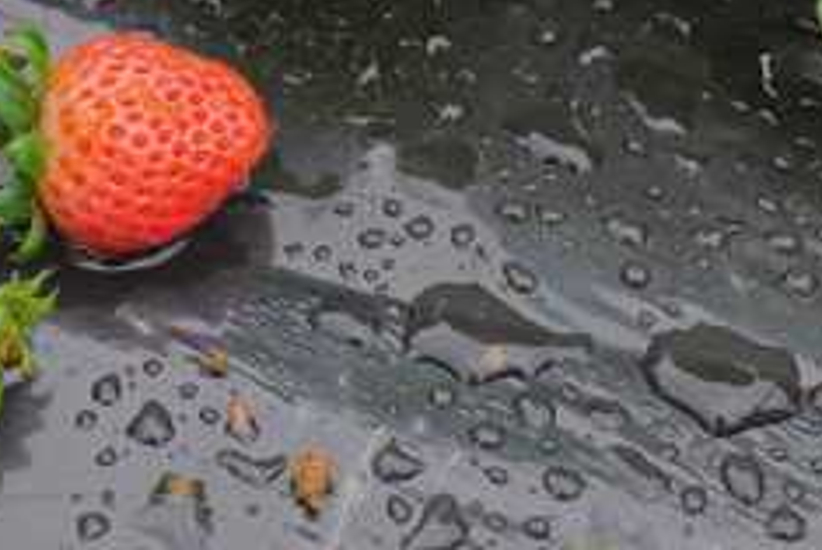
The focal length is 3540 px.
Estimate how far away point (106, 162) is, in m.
0.50
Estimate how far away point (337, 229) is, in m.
0.53
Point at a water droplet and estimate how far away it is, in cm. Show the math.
Location: (480, 334)
Edge pixels: (411, 317), (582, 348)
Size in the image = sqrt((582 - 411)^2 + (348 - 317)^2) = 174 px
True size: about 2.5 cm
Depth = focal length * true size / size in the image = 3540 * 2.5 / 174 = 50.9 cm
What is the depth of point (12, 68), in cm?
51.2
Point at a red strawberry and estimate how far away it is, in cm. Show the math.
Location: (145, 141)
Edge pixels: (40, 197), (250, 85)
Size in the image = sqrt((250 - 40)^2 + (197 - 85)^2) = 238 px
True size: about 3.4 cm
Depth = focal length * true size / size in the image = 3540 * 3.4 / 238 = 50.6 cm
